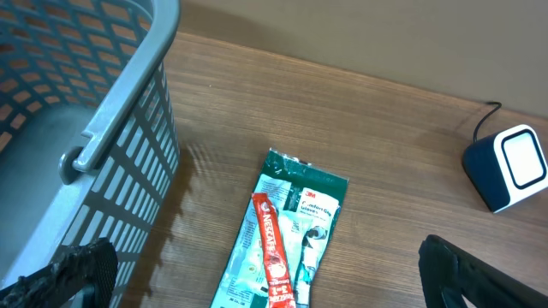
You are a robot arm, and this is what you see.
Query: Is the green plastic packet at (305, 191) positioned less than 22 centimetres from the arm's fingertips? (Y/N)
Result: N
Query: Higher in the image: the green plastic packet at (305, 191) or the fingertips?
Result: the green plastic packet at (305, 191)
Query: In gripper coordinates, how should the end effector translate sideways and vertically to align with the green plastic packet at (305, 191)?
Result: right by 4.6 centimetres, down by 16.9 centimetres
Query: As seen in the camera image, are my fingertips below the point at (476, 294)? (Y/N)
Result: N
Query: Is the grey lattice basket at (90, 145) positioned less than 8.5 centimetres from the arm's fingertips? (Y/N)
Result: N
